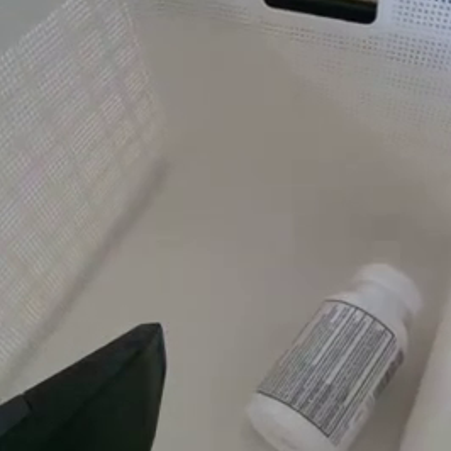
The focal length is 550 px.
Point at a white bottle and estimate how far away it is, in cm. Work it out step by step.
Location: (311, 406)
Opposite edges: (298, 336), (381, 388)
Span in the image = sqrt((381 - 298)**2 + (388 - 336)**2) = 98 px
Actual span ~ 5.7 cm
Depth = focal length * actual span / span in the image = 550 * 5.7 / 98 = 32.0 cm
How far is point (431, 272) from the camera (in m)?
0.425
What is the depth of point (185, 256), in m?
0.447
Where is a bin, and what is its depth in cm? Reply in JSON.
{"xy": [146, 153], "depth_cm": 47.1}
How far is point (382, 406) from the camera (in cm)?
36.6
